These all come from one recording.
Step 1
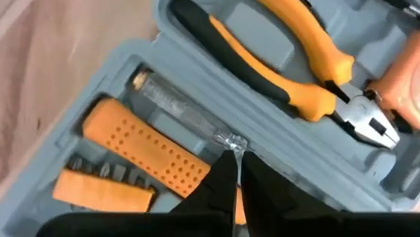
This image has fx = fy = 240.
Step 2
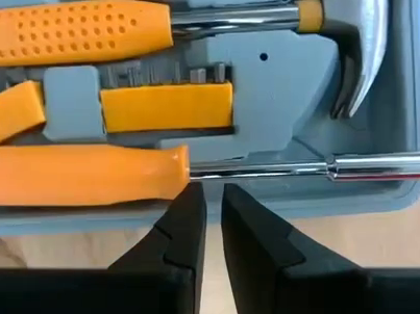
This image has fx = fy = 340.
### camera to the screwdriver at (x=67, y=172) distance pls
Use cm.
12.0

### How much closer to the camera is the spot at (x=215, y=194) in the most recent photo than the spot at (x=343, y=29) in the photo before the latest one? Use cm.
2.7

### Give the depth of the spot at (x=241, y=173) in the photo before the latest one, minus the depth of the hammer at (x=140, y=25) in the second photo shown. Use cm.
-2.7

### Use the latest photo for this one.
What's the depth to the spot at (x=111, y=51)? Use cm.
12.2

